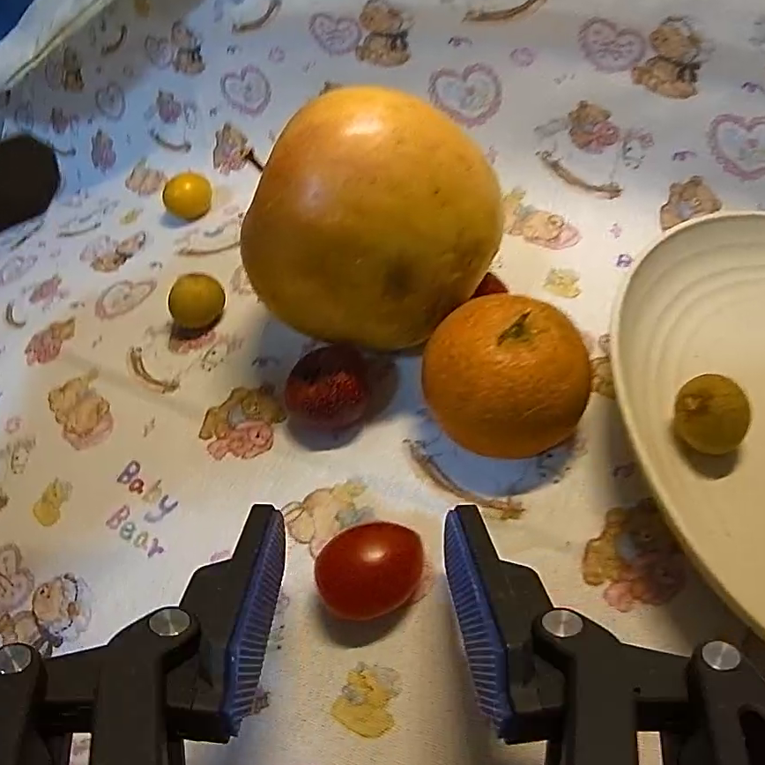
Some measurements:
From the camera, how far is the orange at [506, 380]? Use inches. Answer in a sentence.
Measured from the camera, the orange at [506, 380] is 5.3 in away.

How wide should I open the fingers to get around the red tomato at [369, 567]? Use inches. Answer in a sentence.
The real-world width of the red tomato at [369, 567] is close to 1.1 in.

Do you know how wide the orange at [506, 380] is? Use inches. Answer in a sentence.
Side to side, the width of the orange at [506, 380] is about 1.8 in.

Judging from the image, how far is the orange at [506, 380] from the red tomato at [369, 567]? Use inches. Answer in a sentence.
A straight line from the orange at [506, 380] to the red tomato at [369, 567] would be 2.3 in long.

